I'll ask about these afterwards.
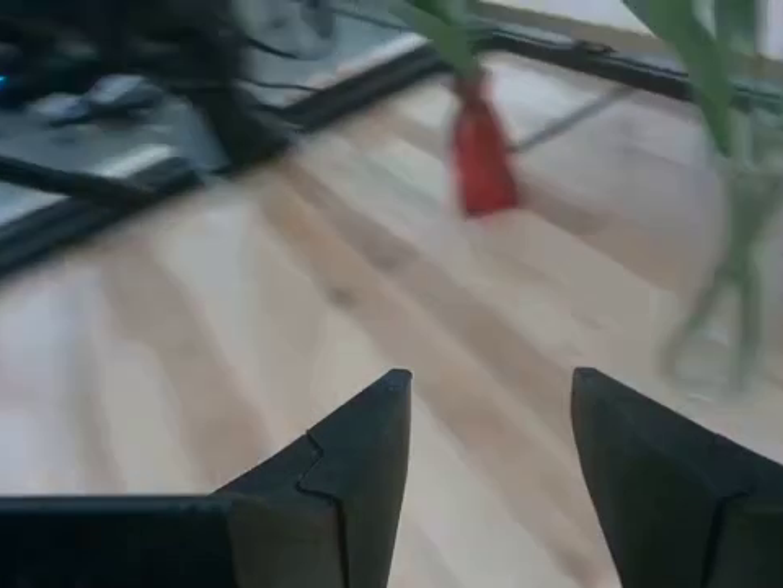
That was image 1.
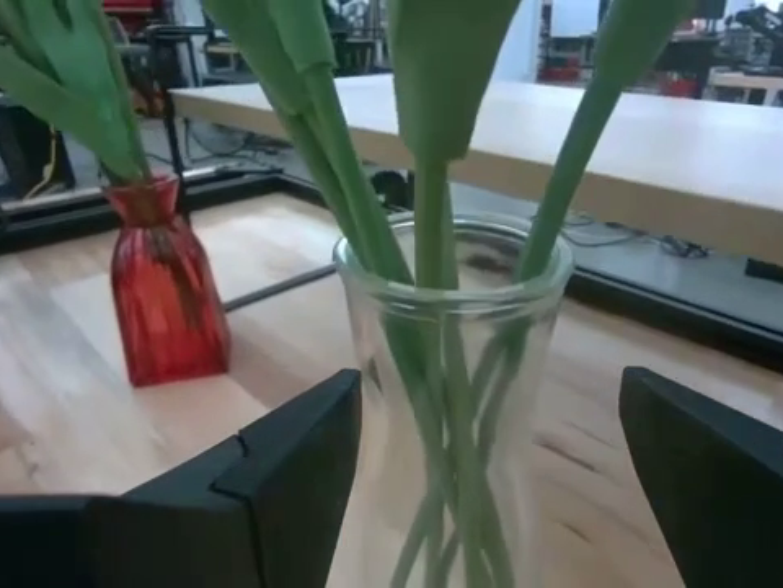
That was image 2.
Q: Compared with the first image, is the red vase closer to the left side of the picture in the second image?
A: Yes.
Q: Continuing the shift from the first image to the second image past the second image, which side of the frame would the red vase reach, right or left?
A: Left.
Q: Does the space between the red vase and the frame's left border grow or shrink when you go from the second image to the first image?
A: Grow.
